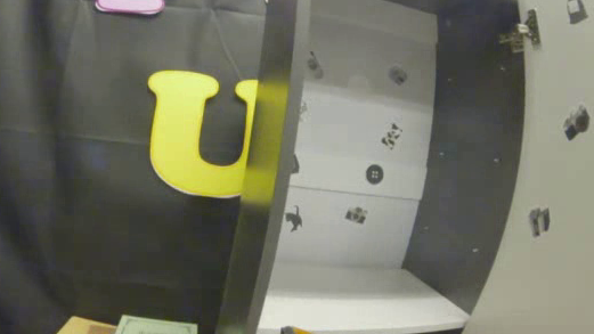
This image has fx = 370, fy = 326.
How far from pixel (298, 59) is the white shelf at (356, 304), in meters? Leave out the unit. 0.425
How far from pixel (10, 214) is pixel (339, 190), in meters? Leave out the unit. 0.801
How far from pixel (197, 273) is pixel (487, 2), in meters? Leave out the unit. 0.933
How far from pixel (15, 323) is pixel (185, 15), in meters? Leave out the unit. 1.090
